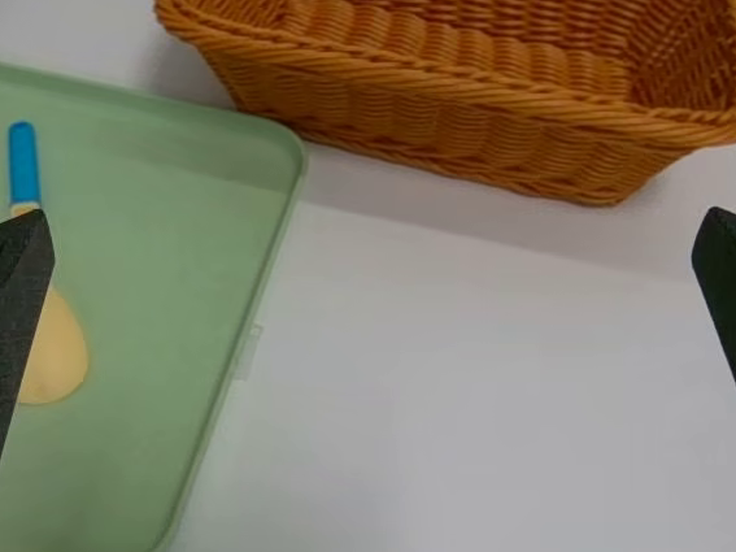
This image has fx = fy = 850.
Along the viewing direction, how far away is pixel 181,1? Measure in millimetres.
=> It's 398 millimetres away.
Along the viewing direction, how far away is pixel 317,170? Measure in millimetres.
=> It's 461 millimetres away.
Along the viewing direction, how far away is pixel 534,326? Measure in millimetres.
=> It's 410 millimetres away.
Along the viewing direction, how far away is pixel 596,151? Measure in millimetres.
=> It's 416 millimetres away.
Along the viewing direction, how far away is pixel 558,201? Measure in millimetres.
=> It's 465 millimetres away.
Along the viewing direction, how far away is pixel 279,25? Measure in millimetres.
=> It's 519 millimetres away.
